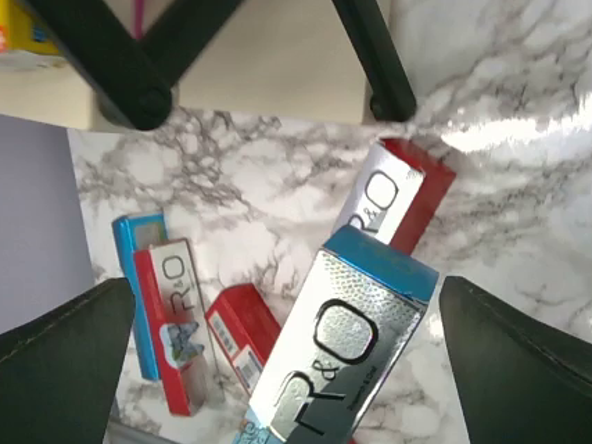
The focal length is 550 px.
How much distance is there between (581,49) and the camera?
0.31 metres

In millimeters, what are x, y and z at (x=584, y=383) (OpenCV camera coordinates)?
(41, 23, 76)

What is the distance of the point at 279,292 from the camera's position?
1.710 feet

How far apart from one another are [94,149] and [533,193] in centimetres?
58.0

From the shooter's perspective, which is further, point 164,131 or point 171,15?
point 164,131

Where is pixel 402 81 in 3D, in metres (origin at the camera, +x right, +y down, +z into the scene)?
(0.073, -0.096, 0.370)

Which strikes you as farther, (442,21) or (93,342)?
(442,21)

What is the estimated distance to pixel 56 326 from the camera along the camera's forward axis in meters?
0.11

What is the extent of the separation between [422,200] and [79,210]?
0.62m

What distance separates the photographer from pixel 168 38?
24.6cm

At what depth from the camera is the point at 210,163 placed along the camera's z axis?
567 mm

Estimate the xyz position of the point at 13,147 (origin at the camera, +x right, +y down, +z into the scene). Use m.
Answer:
(-0.398, -0.105, 0.769)

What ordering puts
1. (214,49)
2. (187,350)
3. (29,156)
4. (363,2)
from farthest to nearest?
(29,156)
(187,350)
(214,49)
(363,2)

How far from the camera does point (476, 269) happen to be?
1.238ft

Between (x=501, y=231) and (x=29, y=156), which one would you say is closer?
(x=501, y=231)

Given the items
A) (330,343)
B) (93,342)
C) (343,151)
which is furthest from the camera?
(343,151)

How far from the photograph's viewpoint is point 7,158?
30.04 inches

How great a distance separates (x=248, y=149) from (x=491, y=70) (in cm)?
24.6

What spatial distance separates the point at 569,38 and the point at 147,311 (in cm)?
47.8

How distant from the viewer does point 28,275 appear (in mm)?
768

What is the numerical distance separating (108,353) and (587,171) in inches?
11.55

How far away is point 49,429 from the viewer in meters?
0.10

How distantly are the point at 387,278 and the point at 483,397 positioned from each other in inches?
3.62
